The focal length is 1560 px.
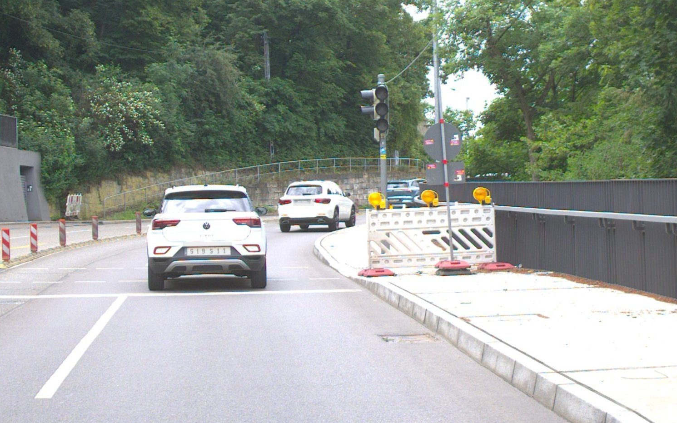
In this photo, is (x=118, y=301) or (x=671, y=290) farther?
(x=118, y=301)

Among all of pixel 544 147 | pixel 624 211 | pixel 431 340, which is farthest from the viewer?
pixel 544 147

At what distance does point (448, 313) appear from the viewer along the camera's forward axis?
1650 centimetres

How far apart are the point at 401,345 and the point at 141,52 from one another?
204 ft

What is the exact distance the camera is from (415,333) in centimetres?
1596

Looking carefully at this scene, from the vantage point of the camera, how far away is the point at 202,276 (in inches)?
868

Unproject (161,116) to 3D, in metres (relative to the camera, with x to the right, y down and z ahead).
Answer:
(-7.91, -4.22, 69.44)

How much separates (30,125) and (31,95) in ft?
13.0

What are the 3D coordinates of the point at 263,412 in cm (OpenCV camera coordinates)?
(-52, 138, 1077)

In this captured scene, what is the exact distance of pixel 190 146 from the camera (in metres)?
72.4

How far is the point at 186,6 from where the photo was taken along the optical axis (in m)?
76.8

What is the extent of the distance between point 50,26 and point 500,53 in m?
28.1

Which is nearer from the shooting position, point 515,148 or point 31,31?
point 515,148

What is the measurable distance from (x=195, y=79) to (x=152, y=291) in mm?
50699

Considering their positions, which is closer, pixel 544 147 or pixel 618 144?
pixel 618 144

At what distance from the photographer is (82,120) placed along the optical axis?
65598 millimetres

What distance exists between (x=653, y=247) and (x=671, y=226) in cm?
70

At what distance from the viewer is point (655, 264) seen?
1800cm

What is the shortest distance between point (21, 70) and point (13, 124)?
18.7 ft

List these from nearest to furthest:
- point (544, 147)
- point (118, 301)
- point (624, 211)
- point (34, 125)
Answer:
1. point (624, 211)
2. point (118, 301)
3. point (544, 147)
4. point (34, 125)

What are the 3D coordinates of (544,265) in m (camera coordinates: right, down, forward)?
(3.18, 0.82, 24.15)

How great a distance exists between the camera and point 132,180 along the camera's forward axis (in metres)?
69.0

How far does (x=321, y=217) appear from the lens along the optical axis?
49.1 metres
